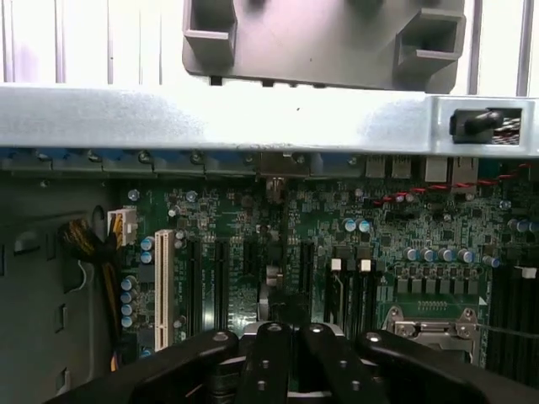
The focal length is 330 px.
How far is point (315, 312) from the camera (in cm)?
24.4
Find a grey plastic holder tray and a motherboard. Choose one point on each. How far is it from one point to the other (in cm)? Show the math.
Grey plastic holder tray: pixel (364, 44), depth ≈ 24.7 cm
Motherboard: pixel (396, 250), depth ≈ 24.2 cm
Difference in the image plane ≈ 15.5 cm
Depth difference = 24.7 − 24.2 = 0.5 cm
Distance = √(difference in the image plane² + depth difference²) = √(15.5² + 0.5²) = 15.5 cm
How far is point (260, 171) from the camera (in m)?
0.13
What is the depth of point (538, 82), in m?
0.25
